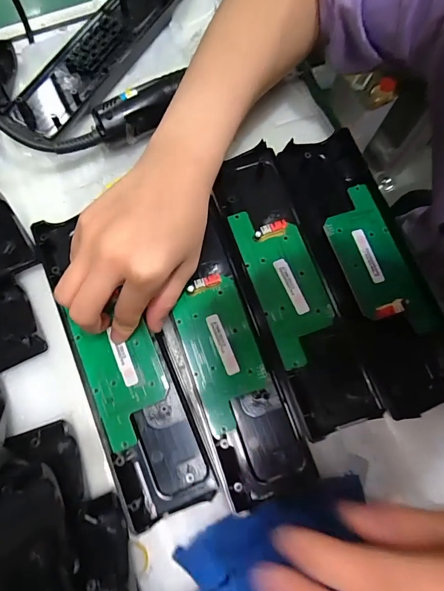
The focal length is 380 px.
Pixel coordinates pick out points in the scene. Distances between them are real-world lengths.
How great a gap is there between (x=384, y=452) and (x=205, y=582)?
0.521 ft

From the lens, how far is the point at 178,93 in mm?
272

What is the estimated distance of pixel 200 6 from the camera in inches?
15.35

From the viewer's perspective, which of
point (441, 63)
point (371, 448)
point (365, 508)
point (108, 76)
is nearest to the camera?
point (365, 508)

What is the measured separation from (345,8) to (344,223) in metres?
0.155

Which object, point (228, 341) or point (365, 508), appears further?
point (228, 341)

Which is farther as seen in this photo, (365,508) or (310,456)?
(310,456)

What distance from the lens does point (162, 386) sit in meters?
0.290

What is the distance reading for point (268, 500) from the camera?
270mm

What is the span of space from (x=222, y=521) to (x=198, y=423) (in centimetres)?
6.9

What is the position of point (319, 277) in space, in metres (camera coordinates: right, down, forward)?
(0.081, -0.015, 0.313)

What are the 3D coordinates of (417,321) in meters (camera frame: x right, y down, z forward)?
(0.158, 0.021, 0.305)

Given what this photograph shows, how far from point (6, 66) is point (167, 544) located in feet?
1.476

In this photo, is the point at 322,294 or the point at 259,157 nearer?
the point at 322,294

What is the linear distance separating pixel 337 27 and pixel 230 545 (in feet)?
1.279

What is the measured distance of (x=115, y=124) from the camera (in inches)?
12.76

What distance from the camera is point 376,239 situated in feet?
1.063

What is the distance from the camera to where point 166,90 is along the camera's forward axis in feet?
1.097

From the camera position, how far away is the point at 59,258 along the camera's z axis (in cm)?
31.6

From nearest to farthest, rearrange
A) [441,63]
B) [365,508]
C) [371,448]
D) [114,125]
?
[365,508] < [441,63] < [371,448] < [114,125]

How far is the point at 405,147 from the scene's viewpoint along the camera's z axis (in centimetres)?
104.4

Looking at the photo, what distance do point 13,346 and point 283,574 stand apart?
9.79 inches

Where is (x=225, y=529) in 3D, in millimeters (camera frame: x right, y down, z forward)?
(3, 166, 268)
